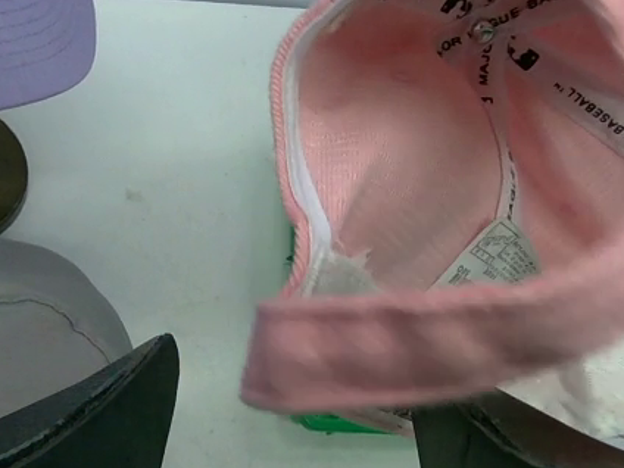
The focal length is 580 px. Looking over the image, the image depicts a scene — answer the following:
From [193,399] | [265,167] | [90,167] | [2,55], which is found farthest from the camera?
[265,167]

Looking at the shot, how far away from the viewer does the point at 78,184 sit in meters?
0.573

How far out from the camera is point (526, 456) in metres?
0.072

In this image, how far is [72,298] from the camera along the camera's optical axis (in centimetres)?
32.3

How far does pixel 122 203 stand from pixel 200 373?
18.7 centimetres

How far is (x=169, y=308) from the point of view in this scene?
558 mm

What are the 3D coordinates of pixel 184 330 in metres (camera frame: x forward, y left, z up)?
(0.555, 0.123, -0.094)

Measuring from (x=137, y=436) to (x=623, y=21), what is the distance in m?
0.117

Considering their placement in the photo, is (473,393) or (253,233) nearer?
(473,393)

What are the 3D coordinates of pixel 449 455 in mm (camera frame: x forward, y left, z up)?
(101, -25, -40)

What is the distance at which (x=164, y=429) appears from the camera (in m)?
0.129

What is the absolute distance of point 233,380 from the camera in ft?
1.816

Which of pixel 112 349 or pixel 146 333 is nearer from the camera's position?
pixel 112 349

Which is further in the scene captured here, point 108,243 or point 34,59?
point 108,243

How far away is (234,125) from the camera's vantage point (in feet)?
2.253

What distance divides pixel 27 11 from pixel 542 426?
0.255 m

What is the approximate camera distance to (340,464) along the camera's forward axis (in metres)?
0.562

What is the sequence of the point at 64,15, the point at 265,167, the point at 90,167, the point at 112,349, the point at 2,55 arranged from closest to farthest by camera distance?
the point at 2,55, the point at 64,15, the point at 112,349, the point at 90,167, the point at 265,167

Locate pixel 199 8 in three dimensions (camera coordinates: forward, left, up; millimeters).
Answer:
(741, 140, 279)

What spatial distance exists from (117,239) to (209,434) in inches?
8.21

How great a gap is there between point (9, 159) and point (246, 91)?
0.947 ft

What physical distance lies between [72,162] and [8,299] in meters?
0.329

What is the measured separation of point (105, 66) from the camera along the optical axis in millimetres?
643
